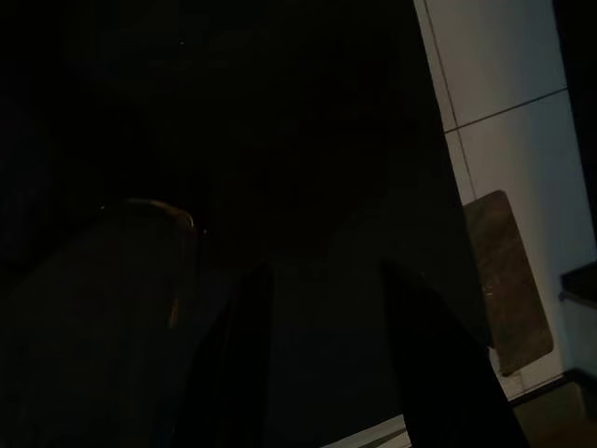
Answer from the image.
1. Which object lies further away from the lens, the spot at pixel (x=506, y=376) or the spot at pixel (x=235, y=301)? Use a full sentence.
Of the two, the spot at pixel (x=506, y=376) and the spot at pixel (x=235, y=301), the farther is the spot at pixel (x=506, y=376).
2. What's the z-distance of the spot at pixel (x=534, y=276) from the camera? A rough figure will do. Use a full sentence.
The camera is separated from the spot at pixel (x=534, y=276) by 70 cm.
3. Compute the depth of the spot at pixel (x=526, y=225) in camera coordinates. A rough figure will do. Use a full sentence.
The z-distance from the camera to the spot at pixel (x=526, y=225) is 69 cm.
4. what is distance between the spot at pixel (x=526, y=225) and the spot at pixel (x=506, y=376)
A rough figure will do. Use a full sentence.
In the real scene, the spot at pixel (x=526, y=225) and the spot at pixel (x=506, y=376) are separated by 29 cm, point to point.
